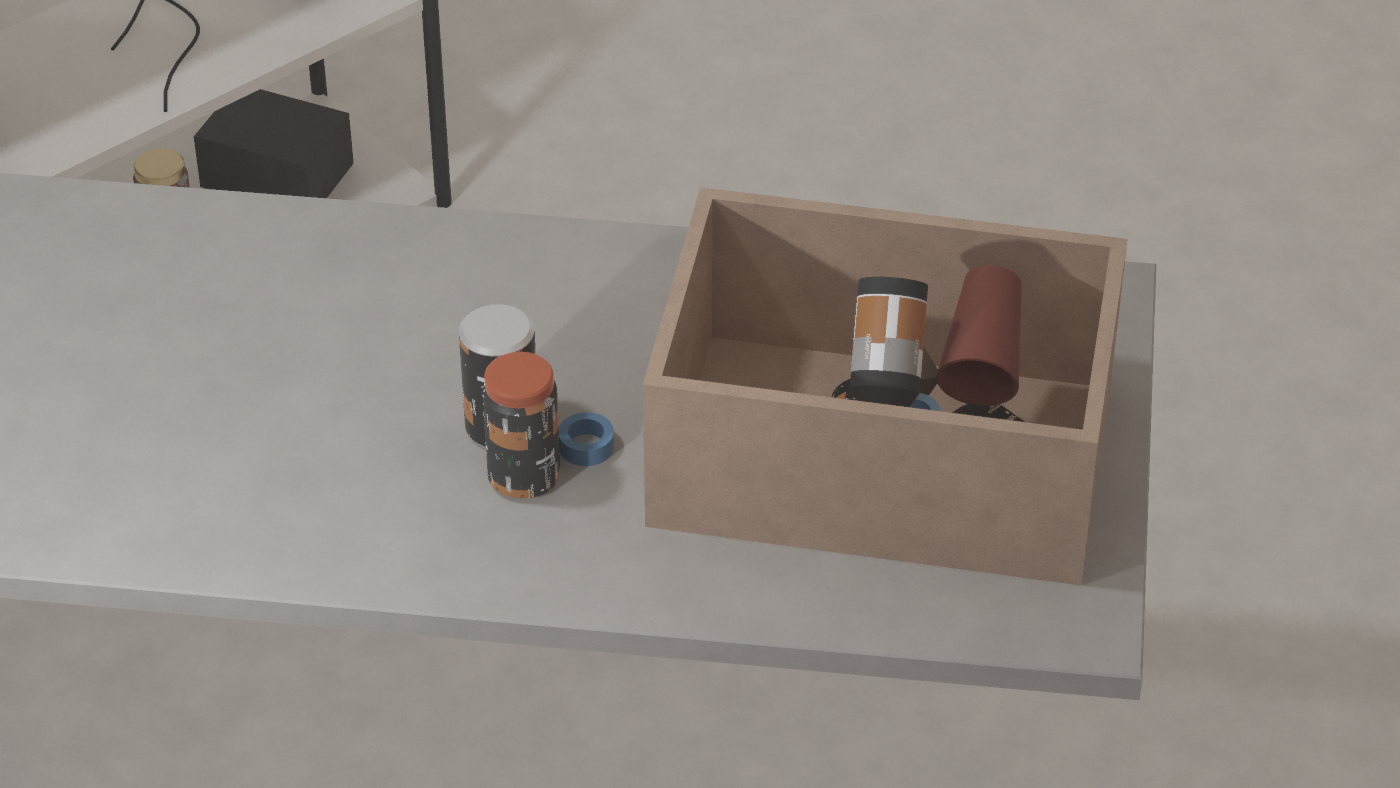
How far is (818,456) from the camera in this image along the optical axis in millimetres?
2825

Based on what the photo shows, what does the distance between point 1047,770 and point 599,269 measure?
77.2 cm

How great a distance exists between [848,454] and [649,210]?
55.14 inches

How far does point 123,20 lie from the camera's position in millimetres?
3931

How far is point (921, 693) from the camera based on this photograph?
3.60 meters

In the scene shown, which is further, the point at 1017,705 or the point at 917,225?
the point at 1017,705

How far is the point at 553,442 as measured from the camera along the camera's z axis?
2.92 meters

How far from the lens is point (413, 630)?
9.398 ft

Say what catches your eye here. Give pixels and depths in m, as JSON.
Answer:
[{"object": "bottle", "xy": [888, 340], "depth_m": 2.844}, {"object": "cup", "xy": [984, 339], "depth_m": 2.877}]

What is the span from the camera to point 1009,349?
2882 millimetres

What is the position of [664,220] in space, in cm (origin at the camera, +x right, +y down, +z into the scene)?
(-4.4, -21.5, 416.3)

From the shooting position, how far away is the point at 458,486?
295.9 cm

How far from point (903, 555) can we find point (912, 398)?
5.45 inches

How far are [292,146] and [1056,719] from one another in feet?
3.99

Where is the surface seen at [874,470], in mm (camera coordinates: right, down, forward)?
(146, 64, 2824)

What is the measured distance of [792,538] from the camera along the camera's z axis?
2.90 m

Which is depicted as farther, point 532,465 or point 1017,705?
point 1017,705
